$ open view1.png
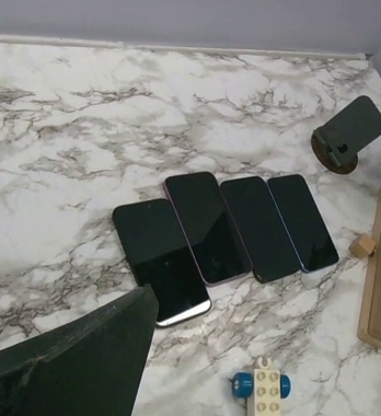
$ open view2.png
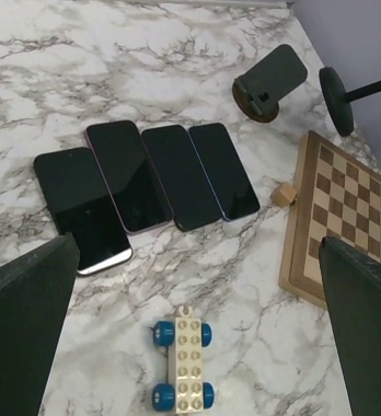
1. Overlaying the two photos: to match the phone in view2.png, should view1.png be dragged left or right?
Left
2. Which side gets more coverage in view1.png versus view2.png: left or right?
Left
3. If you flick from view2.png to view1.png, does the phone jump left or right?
Right
